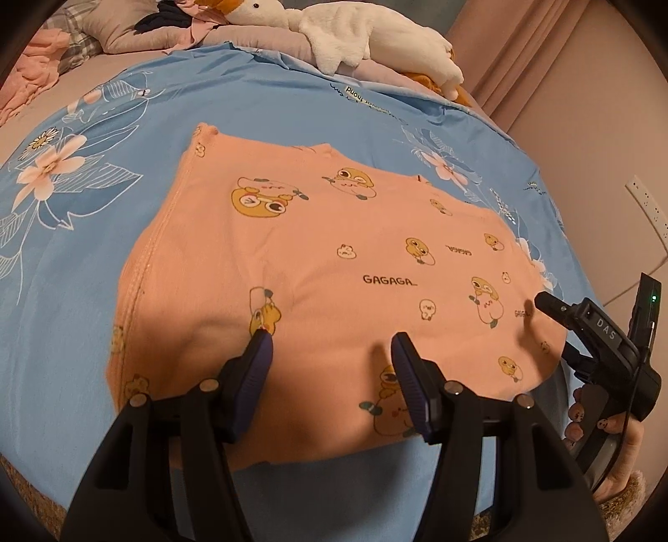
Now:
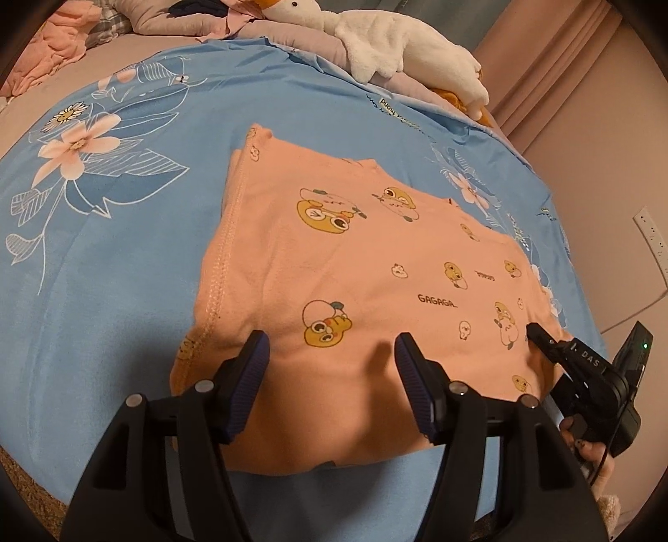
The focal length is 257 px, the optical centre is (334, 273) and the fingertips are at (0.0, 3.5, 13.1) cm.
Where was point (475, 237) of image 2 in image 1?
[447, 211]
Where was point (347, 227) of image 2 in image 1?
[284, 210]
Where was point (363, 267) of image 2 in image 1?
[303, 250]
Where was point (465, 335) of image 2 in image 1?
[429, 315]
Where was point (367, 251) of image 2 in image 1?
[308, 233]
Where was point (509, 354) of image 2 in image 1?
[492, 333]
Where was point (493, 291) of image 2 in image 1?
[469, 265]
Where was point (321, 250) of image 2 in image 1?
[253, 236]
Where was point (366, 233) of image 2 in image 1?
[307, 215]
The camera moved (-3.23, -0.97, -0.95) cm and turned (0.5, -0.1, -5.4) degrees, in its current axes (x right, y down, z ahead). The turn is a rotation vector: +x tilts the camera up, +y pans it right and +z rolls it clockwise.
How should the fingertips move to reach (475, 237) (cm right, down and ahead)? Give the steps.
Same point in image 1: (447, 211)
Lens distortion: too large to triangulate
Depth by eye: about 24.9 cm
Right of the camera: about 15.3 cm
Down from the camera: about -4.0 cm
From the fingertips = (right, down, depth) - fingertips = (15.3, -4.0, 24.9) - (0.0, 3.5, 13.1) = (15.3, -7.5, 11.8) cm
Is that point where the fingertips would close? no
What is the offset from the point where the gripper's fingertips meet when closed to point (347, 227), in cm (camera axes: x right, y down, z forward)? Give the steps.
Same point in image 1: (284, 210)
Lens distortion: small
Without the rotation = (284, 210) rotated by (-0.5, 0.1, 5.4) degrees = (291, 208)
Shift in x = 291 - 347 = -56 px
Pixels from centre = 291 - 334 = -43 px
Depth = (focal length * move right - pixels from centre * move ahead) / shift = (257 * (-3.23) - (-43) * (-0.95)) / (-56) = (-830.11 - 40.85) / (-56) = -870.96 / (-56) = 15.6 cm
Right of the camera = (x - centre x) * depth / focal length = (347 - 334) * 15.6 / 257 = 0.8 cm
Down from the camera = (y - centre y) * depth / focal length = (227 - 273) * 15.6 / 257 = -2.8 cm
From the fingertips = (right, down, depth) - fingertips = (0.8, -2.8, 15.6) - (0.0, 3.5, 13.1) = (0.8, -6.3, 2.5) cm
Is that point where the fingertips would close? no
